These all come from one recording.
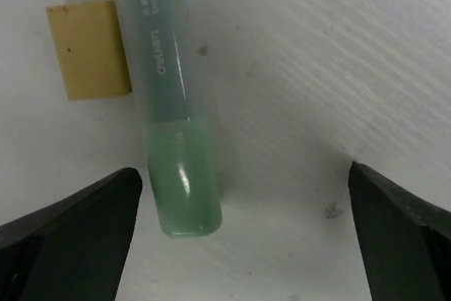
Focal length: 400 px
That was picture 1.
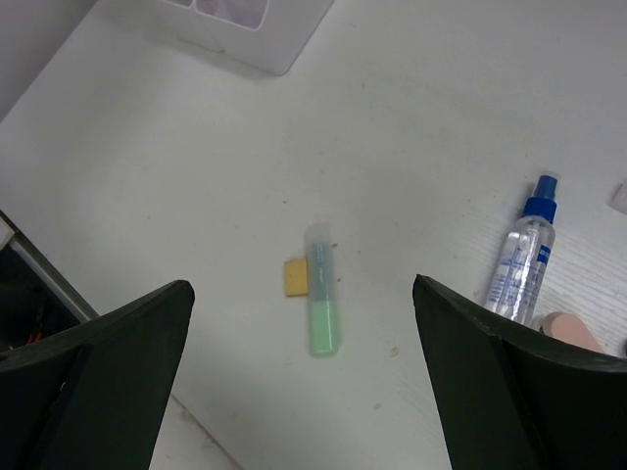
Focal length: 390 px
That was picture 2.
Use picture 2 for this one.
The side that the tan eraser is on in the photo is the right.
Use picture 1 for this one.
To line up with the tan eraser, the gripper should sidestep left.
